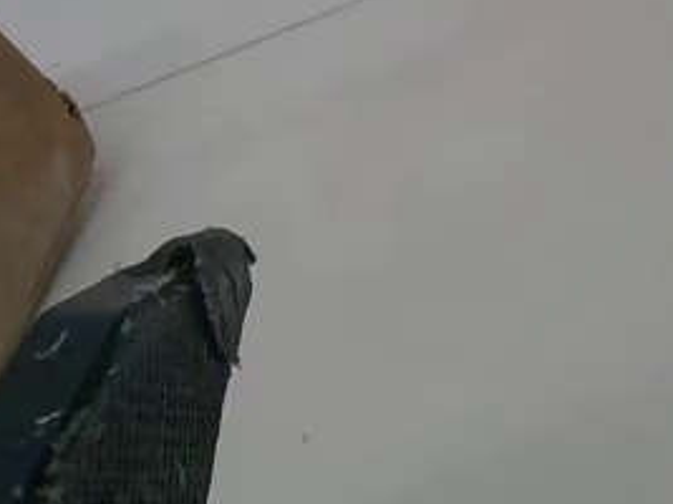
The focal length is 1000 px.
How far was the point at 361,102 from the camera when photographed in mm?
257

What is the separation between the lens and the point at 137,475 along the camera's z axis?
3.07 inches

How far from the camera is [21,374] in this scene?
7.7 centimetres

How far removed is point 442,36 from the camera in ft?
0.884

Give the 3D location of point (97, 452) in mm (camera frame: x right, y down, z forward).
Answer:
(-16, 14, 72)

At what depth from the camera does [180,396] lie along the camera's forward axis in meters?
0.088

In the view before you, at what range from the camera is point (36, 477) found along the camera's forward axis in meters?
0.067

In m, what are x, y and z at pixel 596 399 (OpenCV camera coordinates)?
(0.044, 0.025, 0.167)

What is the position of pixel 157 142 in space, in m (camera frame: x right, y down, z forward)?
(-0.046, -0.029, 0.268)

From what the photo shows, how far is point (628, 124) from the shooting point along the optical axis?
0.719ft

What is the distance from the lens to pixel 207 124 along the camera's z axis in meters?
0.268

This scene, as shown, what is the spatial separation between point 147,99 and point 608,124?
0.131 m

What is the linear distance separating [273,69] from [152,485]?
210mm

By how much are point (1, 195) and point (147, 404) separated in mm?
155

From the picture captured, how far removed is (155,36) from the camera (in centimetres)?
31.0
